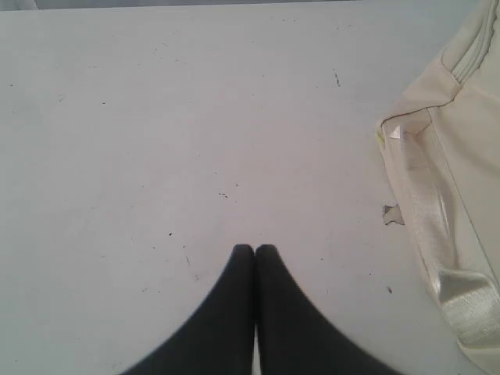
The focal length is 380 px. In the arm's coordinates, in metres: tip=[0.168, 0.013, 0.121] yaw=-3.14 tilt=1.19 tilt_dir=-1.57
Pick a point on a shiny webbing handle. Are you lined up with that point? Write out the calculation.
Shiny webbing handle: at (448, 235)
Going straight down, the gripper lands: below the image
Error right in the image ~ 0.125 m
Error up in the image ~ 0.087 m
Image right, in the arm's axes = (cos(yaw), sin(yaw)) = (cos(-3.14), sin(-3.14)) = (-1.000, -0.002)
Image up, in the arm's axes = (-sin(yaw), cos(yaw)) = (0.002, -1.000)
Move = error right * image right + error up * image up = 0.125 * (-1.000, -0.002) + 0.087 * (0.002, -1.000) = (-0.125, -0.087) m
Target = tip + move = (0.168, 0.013) + (-0.125, -0.087) = (0.043, -0.074) m
Distance to move = sqrt((-0.125)**2 + (-0.087)**2) = 0.152 m
Lined up (within 0.02 m)? 0.152 >= 0.02, so no
